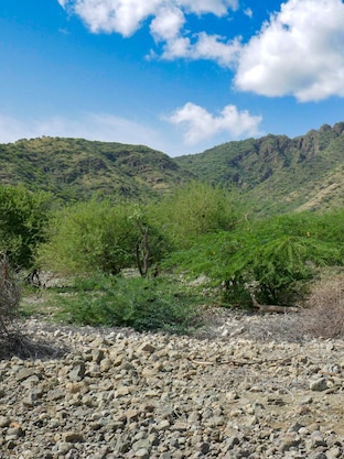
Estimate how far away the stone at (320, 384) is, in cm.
625.8
